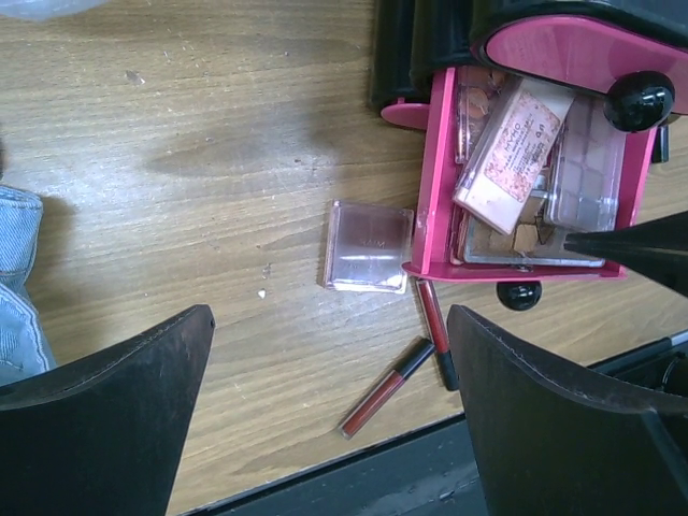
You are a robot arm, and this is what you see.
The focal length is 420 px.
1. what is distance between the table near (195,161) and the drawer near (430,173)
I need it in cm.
15.8
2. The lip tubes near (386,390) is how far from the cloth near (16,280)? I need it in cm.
25.9
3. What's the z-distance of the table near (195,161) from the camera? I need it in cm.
28.6
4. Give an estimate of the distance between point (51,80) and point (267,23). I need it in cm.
14.3
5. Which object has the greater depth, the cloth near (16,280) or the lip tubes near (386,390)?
lip tubes
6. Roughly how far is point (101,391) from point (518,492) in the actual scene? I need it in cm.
9.0
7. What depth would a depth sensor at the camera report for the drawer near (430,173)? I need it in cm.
24.7
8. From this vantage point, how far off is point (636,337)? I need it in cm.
45.5
